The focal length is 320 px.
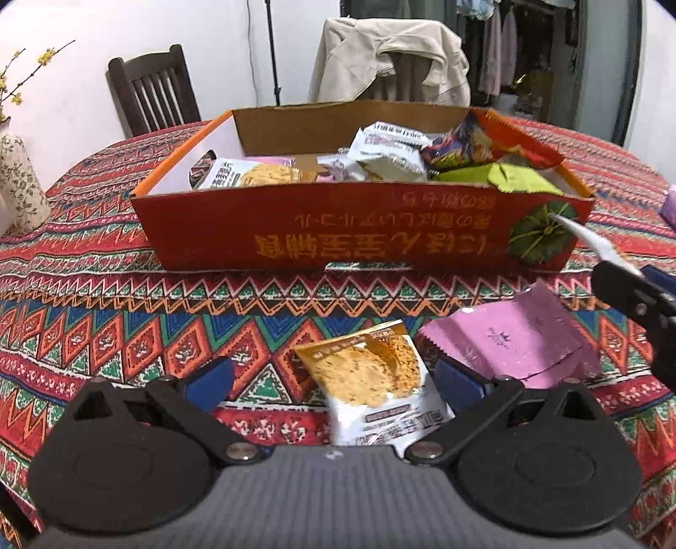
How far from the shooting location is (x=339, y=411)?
0.126 m

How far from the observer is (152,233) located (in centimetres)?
19.7

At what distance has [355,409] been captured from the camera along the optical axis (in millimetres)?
127

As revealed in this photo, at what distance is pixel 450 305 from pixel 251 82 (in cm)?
171.1

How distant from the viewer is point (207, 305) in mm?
200

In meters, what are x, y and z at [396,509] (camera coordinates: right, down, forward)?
(0.010, 0.039, 0.043)

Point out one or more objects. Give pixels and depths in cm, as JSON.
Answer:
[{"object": "pink packet", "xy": [507, 342], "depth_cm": 14.1}, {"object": "red box", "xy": [363, 228], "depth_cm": 18.9}, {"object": "cracker packet", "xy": [372, 389], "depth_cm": 13.4}, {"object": "tablecloth", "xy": [127, 330], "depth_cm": 18.5}]

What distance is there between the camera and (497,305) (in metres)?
0.162

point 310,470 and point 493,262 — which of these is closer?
point 310,470

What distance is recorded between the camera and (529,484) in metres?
0.041

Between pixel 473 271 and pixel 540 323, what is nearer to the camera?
pixel 540 323

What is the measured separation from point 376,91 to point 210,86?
2.330 feet

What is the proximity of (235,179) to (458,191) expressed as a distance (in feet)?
0.493

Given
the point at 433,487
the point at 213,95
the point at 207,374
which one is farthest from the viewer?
the point at 213,95

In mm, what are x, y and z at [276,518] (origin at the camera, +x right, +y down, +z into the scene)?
(-10, 39, 40)

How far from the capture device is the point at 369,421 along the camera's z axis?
4.80 inches

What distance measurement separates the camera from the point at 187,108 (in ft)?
3.014

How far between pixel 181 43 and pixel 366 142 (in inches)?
44.62
